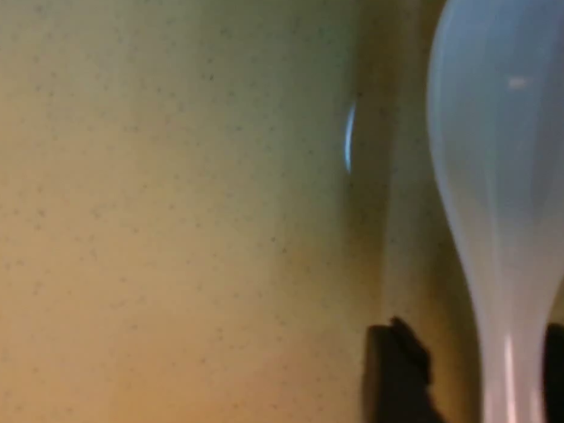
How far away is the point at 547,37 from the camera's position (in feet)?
0.398

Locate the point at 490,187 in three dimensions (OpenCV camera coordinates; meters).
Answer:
(0.047, -0.005, 0.126)

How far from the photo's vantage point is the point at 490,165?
125mm

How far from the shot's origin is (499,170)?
0.125 meters

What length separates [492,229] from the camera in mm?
125

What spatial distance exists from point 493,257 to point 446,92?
0.126 feet

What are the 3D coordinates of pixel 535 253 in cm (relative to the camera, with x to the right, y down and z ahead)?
(5.6, 0.9, 12.4)

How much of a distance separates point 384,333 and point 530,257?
0.041 metres

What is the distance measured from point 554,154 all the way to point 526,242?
0.021 m

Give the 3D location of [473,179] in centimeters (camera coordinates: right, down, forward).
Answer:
(4.3, -0.7, 12.6)

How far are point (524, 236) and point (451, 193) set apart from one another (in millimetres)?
18

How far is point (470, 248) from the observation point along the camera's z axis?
4.97 inches

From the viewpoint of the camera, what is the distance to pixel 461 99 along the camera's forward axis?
0.125m

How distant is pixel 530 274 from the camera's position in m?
0.123

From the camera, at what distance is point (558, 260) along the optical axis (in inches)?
4.89

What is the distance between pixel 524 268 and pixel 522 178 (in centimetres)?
2.0

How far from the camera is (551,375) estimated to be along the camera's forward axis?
0.105 m

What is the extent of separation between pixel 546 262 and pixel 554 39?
0.049 meters
